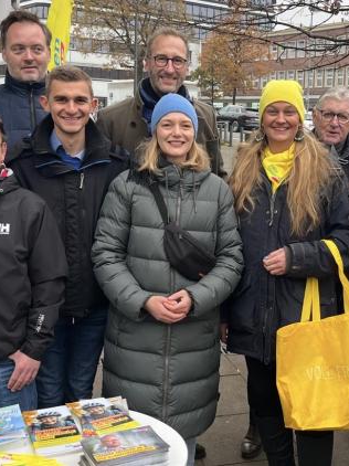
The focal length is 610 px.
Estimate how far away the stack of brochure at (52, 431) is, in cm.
201.8
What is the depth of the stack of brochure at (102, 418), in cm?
214.5
